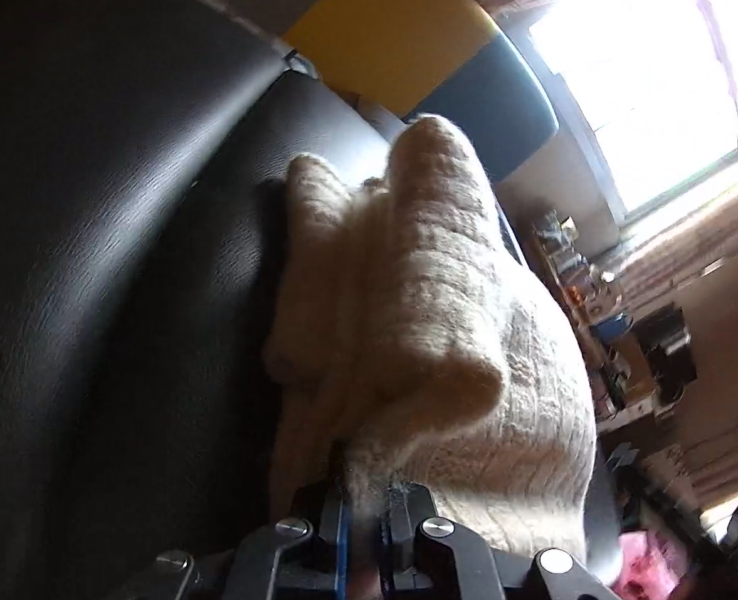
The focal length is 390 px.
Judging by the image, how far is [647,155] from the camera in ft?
4.62

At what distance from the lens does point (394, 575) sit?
0.243 ft

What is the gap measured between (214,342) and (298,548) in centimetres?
9.5

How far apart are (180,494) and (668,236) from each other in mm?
2020

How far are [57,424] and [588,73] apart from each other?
1741 mm

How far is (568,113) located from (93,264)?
5.321ft

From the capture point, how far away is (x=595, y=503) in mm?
506

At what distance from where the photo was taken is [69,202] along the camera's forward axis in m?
0.13

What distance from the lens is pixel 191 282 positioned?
0.514ft

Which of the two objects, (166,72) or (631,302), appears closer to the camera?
(166,72)

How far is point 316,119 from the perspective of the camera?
370 mm

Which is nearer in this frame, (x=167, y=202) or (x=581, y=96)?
(x=167, y=202)

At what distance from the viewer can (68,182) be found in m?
0.13

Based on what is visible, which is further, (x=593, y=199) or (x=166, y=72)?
(x=593, y=199)

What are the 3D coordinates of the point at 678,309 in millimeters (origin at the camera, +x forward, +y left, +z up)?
(1998, -2061, 15)

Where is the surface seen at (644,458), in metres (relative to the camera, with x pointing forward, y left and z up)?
(2.239, -2.116, -1.120)

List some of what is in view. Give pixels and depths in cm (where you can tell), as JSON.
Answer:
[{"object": "cluttered shelf", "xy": [618, 338], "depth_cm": 196.9}, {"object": "bright window", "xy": [649, 87]}, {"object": "black leather table", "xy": [54, 288], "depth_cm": 10.7}, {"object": "white knitted sweater", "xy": [430, 313]}]

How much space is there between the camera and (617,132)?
134.6 centimetres
